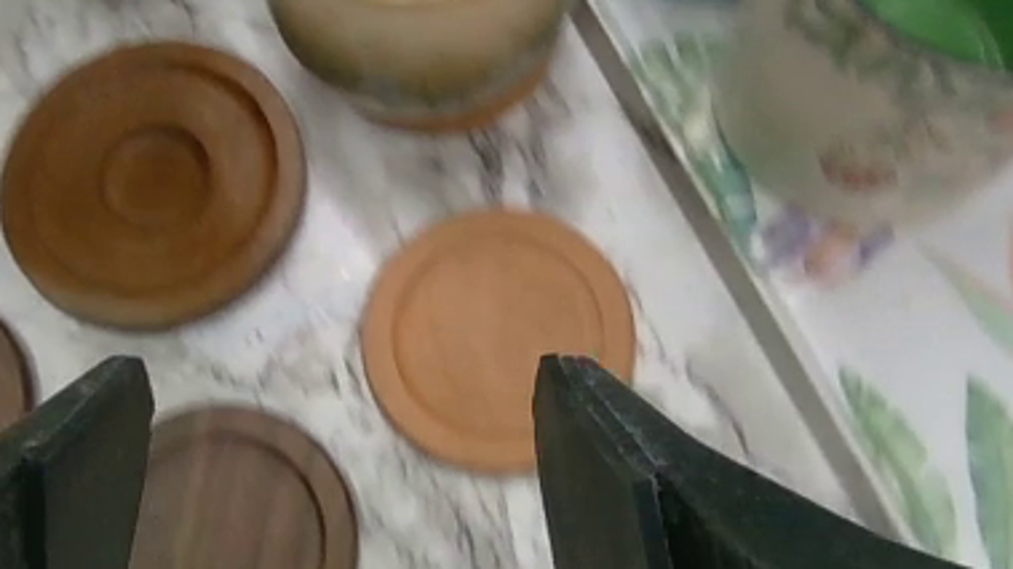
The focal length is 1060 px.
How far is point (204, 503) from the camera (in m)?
0.335
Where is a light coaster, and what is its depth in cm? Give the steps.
Position in the image: (498, 335)
Opposite edges: (392, 424), (591, 246)
Span in pixels = sqrt((591 - 392)^2 + (424 - 246)^2) = 267 px
Physical span: about 8.9 cm
Depth = focal length * physical span / span in pixels = 1060 * 8.9 / 267 = 35.3 cm
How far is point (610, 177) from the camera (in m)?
0.370
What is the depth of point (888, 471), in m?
0.327
